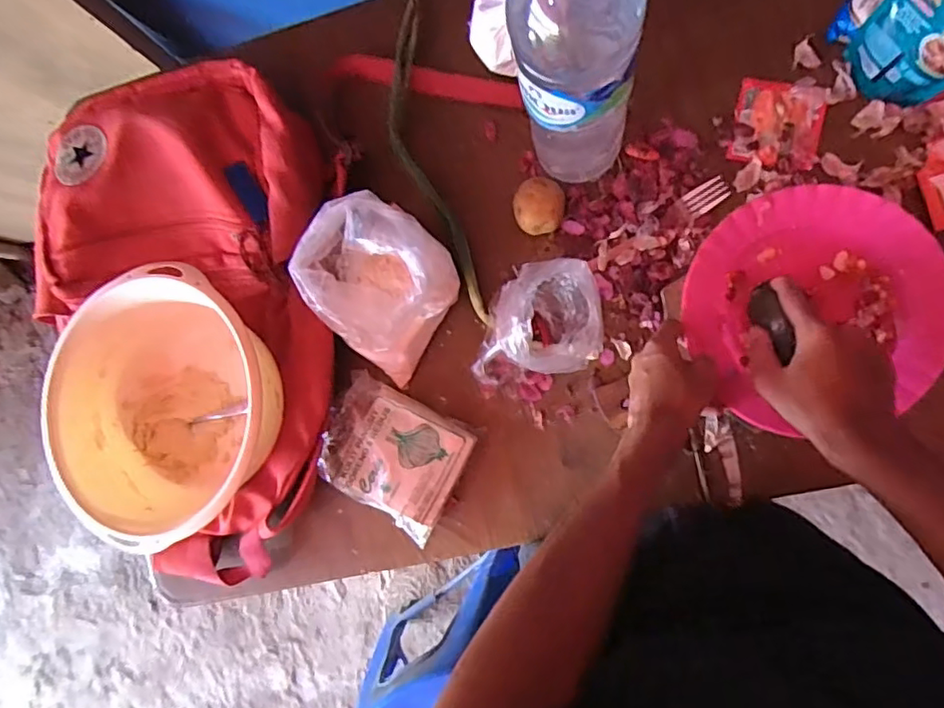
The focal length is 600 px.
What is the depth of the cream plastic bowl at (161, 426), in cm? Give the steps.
Endpoints: (59, 493), (248, 327)
Real span ~ 24.9 cm
Apparent span = sqrt((248 - 59)**2 + (493 - 327)**2) = 252 px
Depth = focal length * real span / apparent span = 600 * 24.9 / 252 = 59.3 cm
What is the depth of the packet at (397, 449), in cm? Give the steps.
Endpoints: (329, 421), (452, 491)
Real span ~ 14.3 cm
Apparent span = sqrt((452 - 329)**2 + (491 - 421)**2) = 142 px
Depth = focal length * real span / apparent span = 600 * 14.3 / 142 = 60.4 cm
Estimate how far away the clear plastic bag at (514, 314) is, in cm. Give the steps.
Endpoints: (482, 344), (603, 344)
Real span ~ 11.3 cm
Apparent span = 603 - 482 = 121 px
Depth = focal length * real span / apparent span = 600 * 11.3 / 121 = 56.0 cm
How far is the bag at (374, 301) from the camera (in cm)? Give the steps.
Endpoints: (309, 223), (438, 328)
Real span ~ 15.7 cm
Apparent span = sqrt((438 - 309)**2 + (328 - 223)**2) = 166 px
Depth = focal length * real span / apparent span = 600 * 15.7 / 166 = 56.7 cm
